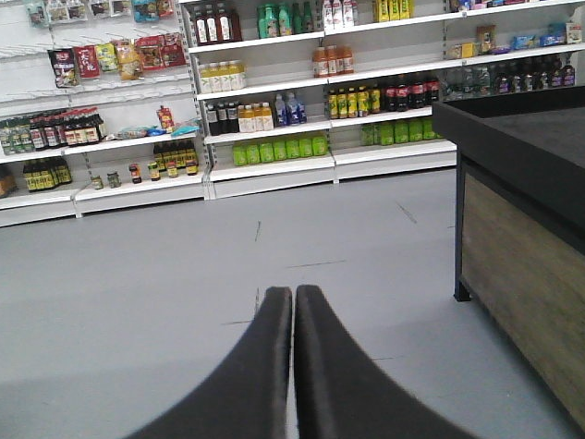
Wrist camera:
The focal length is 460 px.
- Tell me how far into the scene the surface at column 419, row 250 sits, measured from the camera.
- Approximately 213 centimetres.
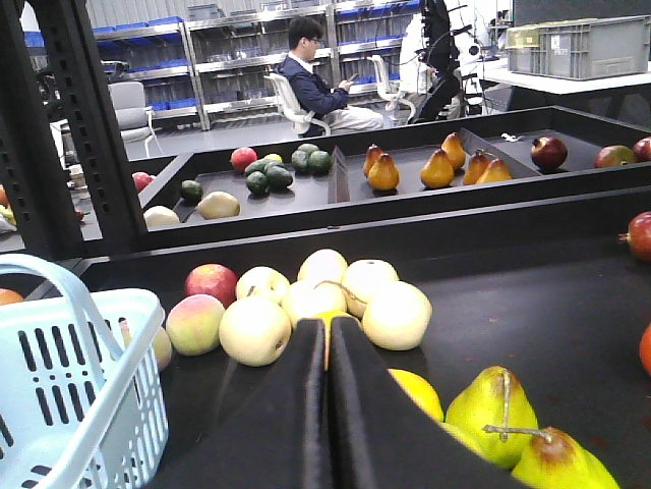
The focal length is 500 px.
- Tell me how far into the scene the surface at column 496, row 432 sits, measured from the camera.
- Approximately 37 centimetres.
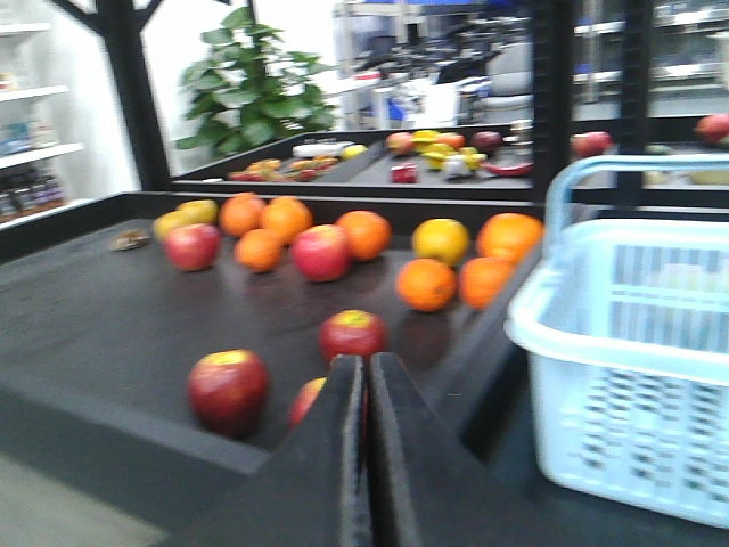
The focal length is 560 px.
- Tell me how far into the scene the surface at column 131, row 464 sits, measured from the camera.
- Approximately 49 centimetres.
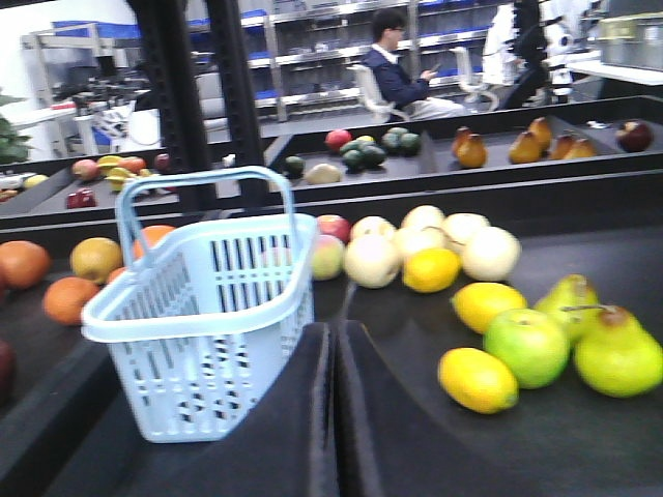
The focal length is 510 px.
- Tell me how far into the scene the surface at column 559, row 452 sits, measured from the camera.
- Approximately 45 centimetres.
